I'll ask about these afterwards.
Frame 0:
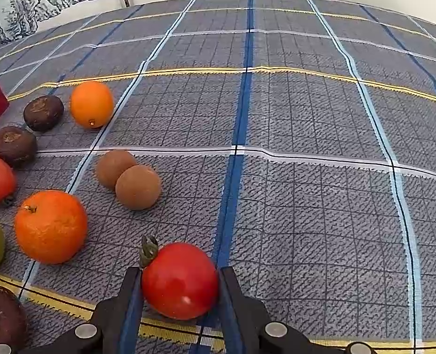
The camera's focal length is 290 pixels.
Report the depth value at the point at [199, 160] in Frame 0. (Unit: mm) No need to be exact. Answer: Along the camera's viewing axis, the point at [199, 160] in Frame 0 is 177 mm out.
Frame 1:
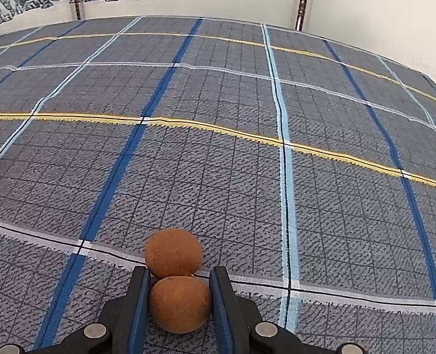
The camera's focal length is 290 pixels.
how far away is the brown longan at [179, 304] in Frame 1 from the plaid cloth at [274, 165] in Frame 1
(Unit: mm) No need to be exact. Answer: distance from the plaid cloth at [274, 165] in Frame 1 to the brown longan at [179, 304] in Frame 1 is roughly 116 mm
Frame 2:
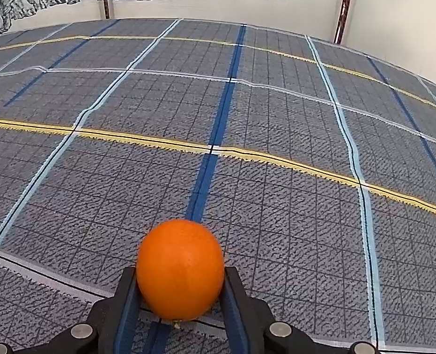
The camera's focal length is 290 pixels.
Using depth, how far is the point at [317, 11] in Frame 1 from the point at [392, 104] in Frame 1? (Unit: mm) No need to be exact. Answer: A string stretched from the point at [317, 11] in Frame 1 to the point at [392, 104] in Frame 1 would measure 322 mm.
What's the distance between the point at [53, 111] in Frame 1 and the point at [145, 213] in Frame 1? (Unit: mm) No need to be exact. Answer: The point at [53, 111] in Frame 1 and the point at [145, 213] in Frame 1 are 141 mm apart.
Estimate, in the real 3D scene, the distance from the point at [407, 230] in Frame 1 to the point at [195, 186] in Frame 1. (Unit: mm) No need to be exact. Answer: The distance separating the point at [407, 230] in Frame 1 and the point at [195, 186] in Frame 1 is roughly 143 mm.
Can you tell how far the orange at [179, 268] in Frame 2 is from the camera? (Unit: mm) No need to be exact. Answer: The orange at [179, 268] in Frame 2 lies at roughly 96 mm from the camera.
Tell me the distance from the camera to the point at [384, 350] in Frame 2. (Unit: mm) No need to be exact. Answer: The point at [384, 350] in Frame 2 sits 104 mm from the camera.
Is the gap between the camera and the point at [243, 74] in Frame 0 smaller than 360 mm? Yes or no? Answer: yes
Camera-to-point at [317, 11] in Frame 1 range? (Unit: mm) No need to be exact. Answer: From where the picture was taken, the point at [317, 11] in Frame 1 is about 495 mm away.
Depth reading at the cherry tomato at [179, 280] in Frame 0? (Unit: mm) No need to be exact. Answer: The cherry tomato at [179, 280] in Frame 0 lies at roughly 99 mm from the camera.
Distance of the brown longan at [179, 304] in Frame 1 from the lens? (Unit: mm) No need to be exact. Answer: The brown longan at [179, 304] in Frame 1 appears at a camera distance of 97 mm.
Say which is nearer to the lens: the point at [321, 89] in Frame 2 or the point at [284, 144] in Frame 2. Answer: Looking at the point at [321, 89] in Frame 2 and the point at [284, 144] in Frame 2, the camera sits closer to the point at [284, 144] in Frame 2.
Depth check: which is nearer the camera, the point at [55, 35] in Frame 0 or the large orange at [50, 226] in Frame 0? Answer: Looking at the point at [55, 35] in Frame 0 and the large orange at [50, 226] in Frame 0, the camera sits closer to the large orange at [50, 226] in Frame 0.
